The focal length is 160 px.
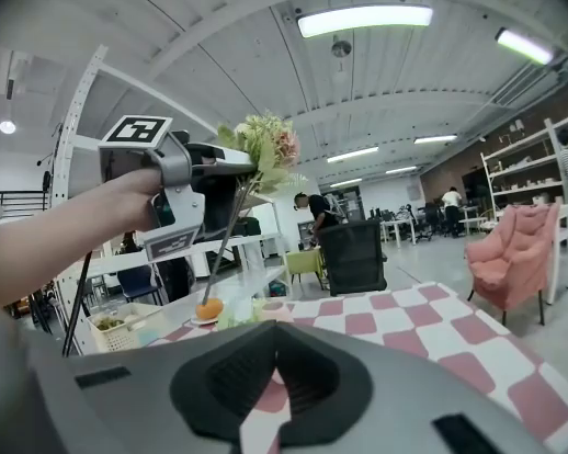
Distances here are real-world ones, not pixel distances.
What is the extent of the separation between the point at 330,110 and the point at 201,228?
10.003ft

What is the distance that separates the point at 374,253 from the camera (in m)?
1.214

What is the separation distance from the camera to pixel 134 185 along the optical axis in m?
0.122

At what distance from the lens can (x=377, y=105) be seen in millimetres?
2212

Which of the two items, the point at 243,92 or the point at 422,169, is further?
the point at 422,169

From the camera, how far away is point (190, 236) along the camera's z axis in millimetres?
146

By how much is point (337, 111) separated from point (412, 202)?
14.360 feet

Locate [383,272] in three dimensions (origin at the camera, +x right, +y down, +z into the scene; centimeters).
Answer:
(80.9, 35.7, 120.0)

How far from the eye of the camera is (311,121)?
2522 mm

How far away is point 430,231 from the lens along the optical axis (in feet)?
13.976

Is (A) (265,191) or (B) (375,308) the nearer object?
(A) (265,191)

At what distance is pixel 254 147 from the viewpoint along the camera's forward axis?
0.756 feet

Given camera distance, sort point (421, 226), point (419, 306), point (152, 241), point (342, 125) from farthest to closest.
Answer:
point (421, 226), point (342, 125), point (419, 306), point (152, 241)

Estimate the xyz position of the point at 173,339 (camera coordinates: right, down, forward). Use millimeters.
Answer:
(-309, 309, 347)

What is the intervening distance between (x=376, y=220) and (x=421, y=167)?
5.846 metres

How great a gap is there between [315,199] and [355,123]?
193.1 centimetres

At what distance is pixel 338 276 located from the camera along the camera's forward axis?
1333 millimetres

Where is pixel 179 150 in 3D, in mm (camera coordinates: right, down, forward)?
(-100, -76, 138)

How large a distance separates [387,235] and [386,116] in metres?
3.762

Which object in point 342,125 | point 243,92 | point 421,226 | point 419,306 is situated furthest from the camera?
point 421,226

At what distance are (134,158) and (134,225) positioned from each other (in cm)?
6.7

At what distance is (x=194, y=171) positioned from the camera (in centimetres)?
17.0

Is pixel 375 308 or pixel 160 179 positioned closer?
pixel 160 179
